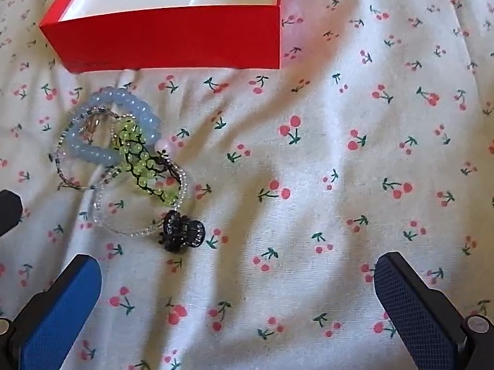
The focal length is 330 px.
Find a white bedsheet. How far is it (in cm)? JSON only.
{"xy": [397, 135], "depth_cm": 19.5}
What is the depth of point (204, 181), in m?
0.196
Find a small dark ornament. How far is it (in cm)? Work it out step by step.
Location: (181, 230)
Opposite edges: (162, 225), (200, 244)
Size in pixels = sqrt((200 - 162)**2 + (244 - 225)**2) = 42 px
True size ~ 2.4 cm
Distance = focal length * true size / size in pixels = 330 * 2.4 / 42 = 18.9 cm
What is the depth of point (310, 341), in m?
0.149
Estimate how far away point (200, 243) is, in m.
0.181
